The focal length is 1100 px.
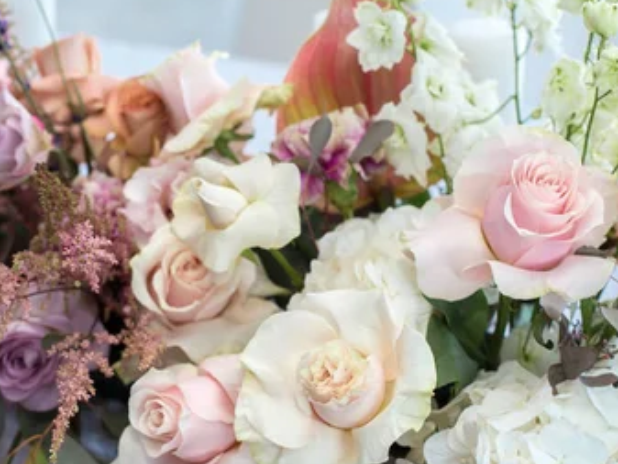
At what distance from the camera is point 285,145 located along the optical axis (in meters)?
0.64

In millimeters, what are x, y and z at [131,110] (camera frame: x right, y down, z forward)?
(-113, -77, 695)

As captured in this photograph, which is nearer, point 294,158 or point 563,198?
point 563,198

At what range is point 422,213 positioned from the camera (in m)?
0.53

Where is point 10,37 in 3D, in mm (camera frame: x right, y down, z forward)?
(-199, -130, 725)

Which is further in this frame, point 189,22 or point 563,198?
point 189,22

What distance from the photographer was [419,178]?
2.01ft

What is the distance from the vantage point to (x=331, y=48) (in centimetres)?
69

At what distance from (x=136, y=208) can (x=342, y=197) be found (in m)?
0.11

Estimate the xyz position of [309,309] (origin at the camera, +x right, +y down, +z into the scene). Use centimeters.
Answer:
(0, 3, 50)

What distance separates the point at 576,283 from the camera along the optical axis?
0.47m

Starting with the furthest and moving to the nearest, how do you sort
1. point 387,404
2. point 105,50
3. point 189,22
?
1. point 189,22
2. point 105,50
3. point 387,404

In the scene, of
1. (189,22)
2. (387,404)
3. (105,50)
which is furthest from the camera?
(189,22)

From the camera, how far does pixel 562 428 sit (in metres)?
0.47

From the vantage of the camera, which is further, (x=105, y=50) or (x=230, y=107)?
(x=105, y=50)

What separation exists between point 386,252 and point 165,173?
0.14 metres

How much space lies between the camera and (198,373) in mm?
529

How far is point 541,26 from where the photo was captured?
61 centimetres

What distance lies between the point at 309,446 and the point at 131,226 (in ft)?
0.65

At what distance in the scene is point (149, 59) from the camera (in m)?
1.42

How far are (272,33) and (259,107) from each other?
2508 mm

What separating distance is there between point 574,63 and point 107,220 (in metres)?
0.26

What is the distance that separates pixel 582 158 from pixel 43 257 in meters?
0.27
